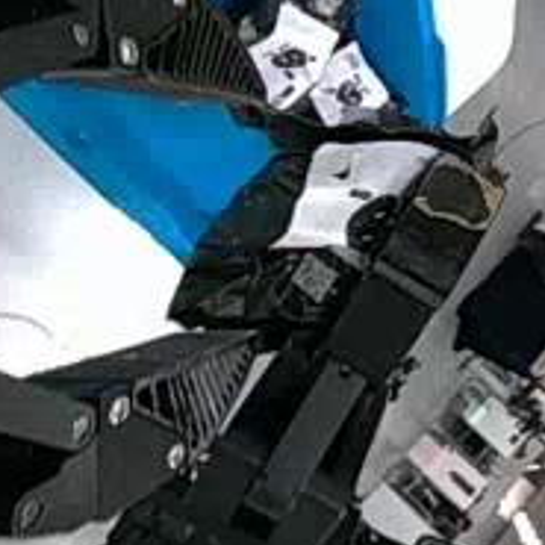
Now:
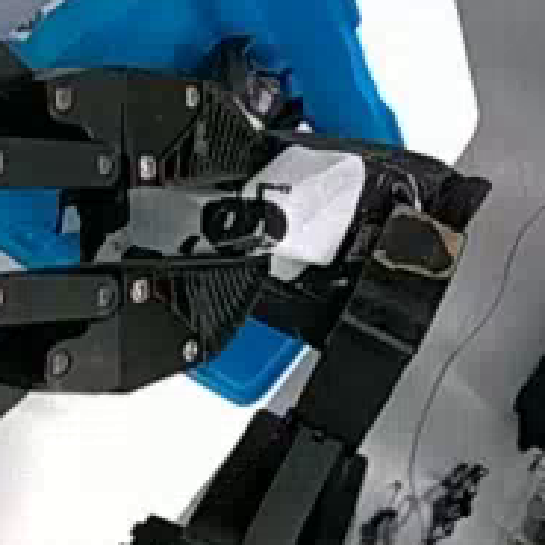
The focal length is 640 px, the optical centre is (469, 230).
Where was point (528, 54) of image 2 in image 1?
out of view
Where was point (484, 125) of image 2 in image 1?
hidden
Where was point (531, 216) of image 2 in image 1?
[515, 132]
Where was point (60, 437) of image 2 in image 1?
[54, 308]
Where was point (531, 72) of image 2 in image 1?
out of view
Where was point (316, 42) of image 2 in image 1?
out of view
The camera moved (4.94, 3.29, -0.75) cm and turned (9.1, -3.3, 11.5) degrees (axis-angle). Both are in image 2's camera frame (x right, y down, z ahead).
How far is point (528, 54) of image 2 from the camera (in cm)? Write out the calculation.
Match in image 1: out of view, so can't triangulate
Depth ≈ 256.8 cm
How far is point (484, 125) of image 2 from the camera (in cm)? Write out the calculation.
Match in image 1: hidden, so can't triangulate
Depth ≈ 250.2 cm
